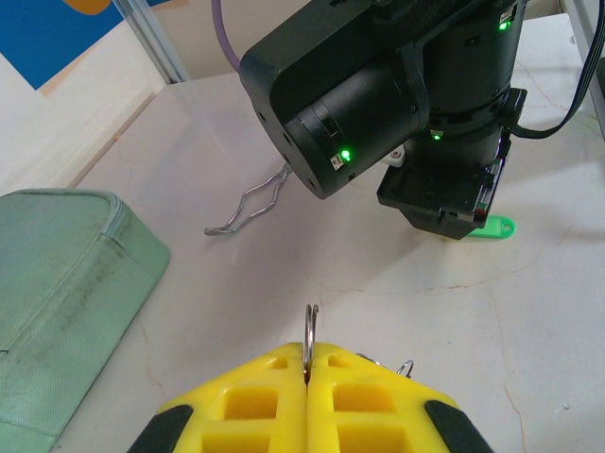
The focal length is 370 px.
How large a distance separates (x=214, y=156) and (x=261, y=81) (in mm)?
410

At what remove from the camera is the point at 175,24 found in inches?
29.68

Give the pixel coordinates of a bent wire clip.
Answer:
[248, 203]

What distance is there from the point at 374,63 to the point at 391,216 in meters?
0.226

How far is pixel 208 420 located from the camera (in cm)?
6.1

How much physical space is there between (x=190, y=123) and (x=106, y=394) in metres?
0.439

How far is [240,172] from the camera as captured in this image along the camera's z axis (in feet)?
1.586

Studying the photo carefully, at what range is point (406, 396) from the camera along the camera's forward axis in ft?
0.219

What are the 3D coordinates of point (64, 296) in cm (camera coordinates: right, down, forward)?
(-19.8, 5.9, 30.6)

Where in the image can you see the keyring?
(310,328)

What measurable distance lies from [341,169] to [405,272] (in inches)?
7.29

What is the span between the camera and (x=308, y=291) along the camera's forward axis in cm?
33.0

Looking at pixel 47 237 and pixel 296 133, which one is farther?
pixel 47 237

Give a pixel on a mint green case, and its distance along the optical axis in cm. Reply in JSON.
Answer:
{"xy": [57, 274], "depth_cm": 31.6}

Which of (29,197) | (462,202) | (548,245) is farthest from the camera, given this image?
(29,197)

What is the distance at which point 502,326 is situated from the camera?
25.9 centimetres

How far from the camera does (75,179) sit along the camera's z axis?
0.644m

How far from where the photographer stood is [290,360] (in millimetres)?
82

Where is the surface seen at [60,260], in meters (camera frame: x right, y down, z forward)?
(-0.214, 0.030, 0.326)
